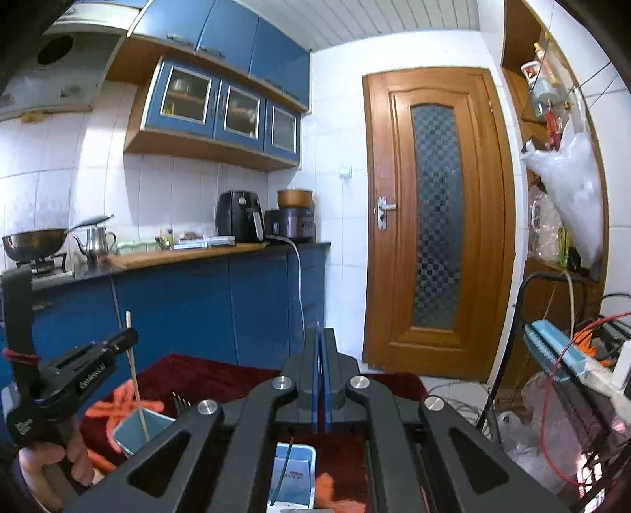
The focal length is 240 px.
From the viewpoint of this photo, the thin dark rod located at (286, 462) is 16.6 centimeters away.
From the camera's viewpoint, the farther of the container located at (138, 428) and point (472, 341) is point (472, 341).
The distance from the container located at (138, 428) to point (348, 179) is 150.8 centimeters.
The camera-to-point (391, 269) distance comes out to 129.2 centimeters.
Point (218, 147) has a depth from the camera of 105.1 centimeters.
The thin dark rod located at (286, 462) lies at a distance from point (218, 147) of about 129.6 centimeters.
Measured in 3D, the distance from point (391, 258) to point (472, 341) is 68.9 centimeters.
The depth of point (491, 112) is 86.0 centimeters.
